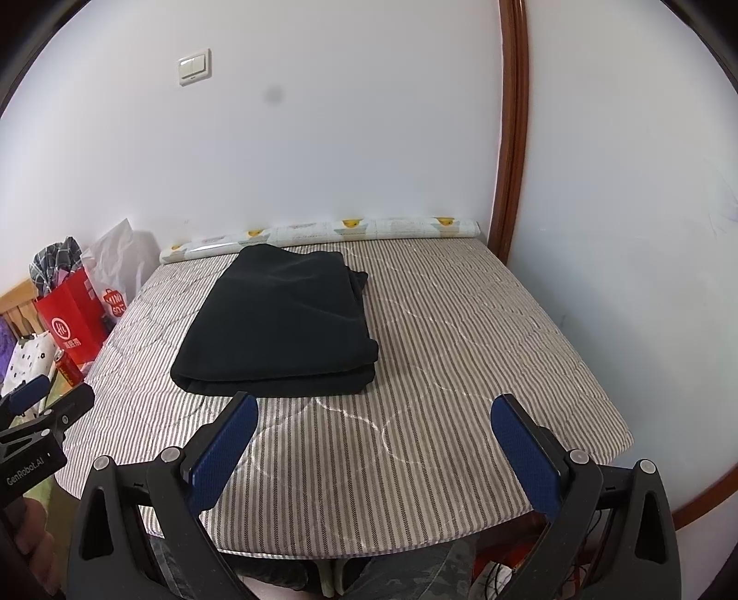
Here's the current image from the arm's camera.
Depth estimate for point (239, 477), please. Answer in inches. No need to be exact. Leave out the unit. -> 9
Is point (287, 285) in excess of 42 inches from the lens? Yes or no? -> no
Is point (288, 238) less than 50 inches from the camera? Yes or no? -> yes
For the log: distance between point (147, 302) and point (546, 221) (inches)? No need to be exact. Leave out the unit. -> 37
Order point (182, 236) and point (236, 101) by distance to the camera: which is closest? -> point (236, 101)
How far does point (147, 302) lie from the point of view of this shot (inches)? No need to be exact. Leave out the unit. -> 19
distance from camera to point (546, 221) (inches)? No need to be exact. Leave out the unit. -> 22
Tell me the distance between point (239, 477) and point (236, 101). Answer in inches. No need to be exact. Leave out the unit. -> 31
